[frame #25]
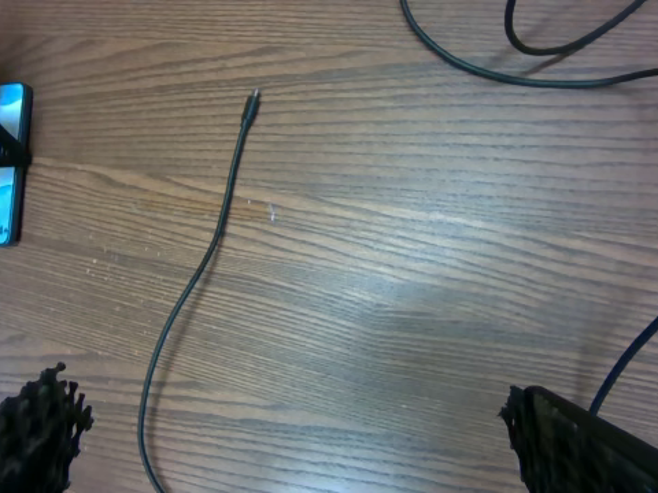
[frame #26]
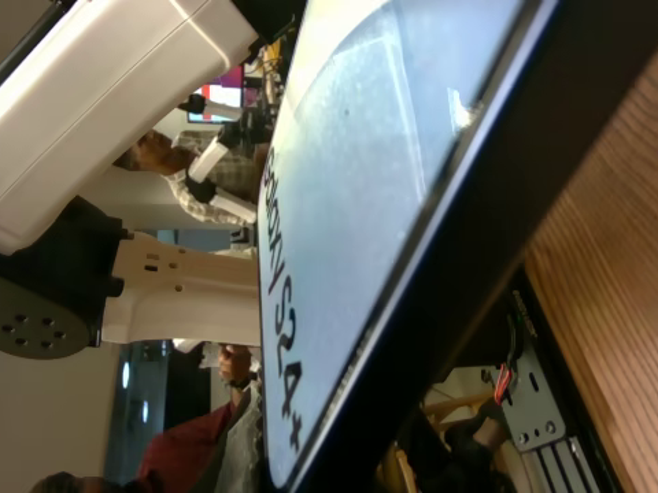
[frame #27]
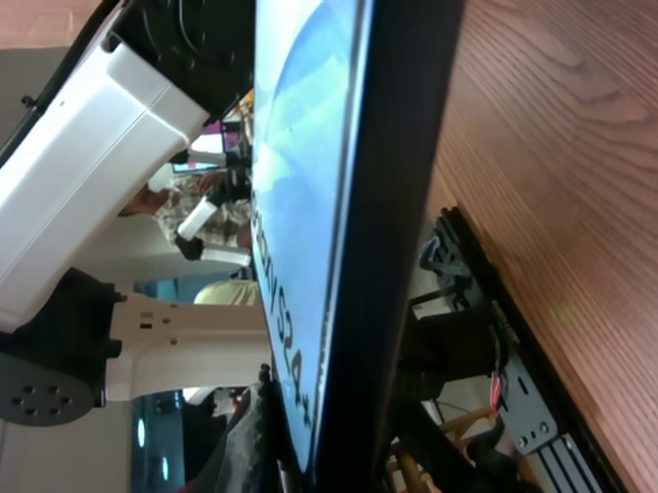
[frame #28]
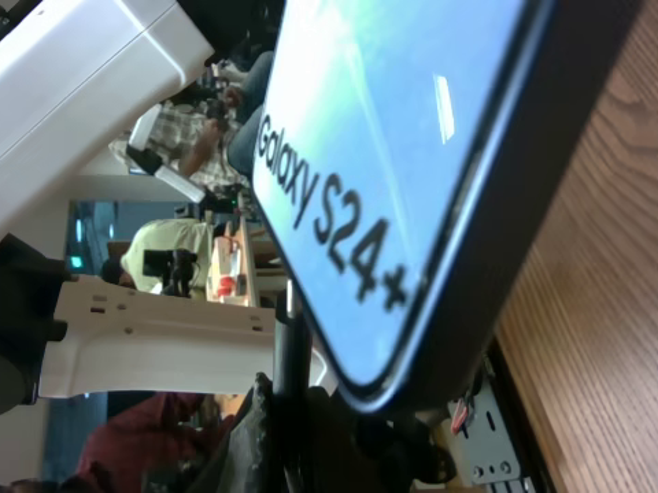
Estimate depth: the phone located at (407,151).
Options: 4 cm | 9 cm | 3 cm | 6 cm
4 cm

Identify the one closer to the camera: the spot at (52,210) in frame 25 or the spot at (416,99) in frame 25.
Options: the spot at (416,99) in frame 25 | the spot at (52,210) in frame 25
the spot at (416,99) in frame 25

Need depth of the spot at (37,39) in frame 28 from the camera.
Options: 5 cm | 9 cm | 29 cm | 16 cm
16 cm

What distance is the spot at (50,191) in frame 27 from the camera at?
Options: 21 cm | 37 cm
21 cm

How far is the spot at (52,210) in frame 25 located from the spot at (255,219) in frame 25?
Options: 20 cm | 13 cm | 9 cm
20 cm

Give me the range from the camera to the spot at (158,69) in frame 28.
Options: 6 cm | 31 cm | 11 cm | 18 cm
18 cm

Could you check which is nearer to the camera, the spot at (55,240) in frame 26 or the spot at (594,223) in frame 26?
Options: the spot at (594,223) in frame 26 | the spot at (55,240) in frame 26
the spot at (55,240) in frame 26

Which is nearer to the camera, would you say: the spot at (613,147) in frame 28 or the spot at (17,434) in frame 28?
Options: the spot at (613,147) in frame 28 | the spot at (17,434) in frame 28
the spot at (613,147) in frame 28

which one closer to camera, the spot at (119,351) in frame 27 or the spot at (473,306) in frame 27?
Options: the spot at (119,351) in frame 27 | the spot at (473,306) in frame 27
the spot at (119,351) in frame 27

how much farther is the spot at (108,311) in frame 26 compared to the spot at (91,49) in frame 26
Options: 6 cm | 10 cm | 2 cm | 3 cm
10 cm

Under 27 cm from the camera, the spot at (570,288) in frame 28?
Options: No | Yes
No

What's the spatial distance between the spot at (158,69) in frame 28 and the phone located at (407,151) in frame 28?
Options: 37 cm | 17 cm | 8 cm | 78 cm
17 cm

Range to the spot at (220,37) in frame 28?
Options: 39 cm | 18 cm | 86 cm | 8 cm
18 cm

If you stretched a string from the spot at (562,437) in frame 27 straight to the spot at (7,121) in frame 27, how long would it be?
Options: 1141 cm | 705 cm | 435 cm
435 cm

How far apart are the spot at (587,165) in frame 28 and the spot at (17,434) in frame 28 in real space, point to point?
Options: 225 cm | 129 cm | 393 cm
393 cm

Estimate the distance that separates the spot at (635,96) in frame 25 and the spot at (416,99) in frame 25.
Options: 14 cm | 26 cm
14 cm

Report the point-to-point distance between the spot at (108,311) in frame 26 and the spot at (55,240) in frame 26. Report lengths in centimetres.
5 cm

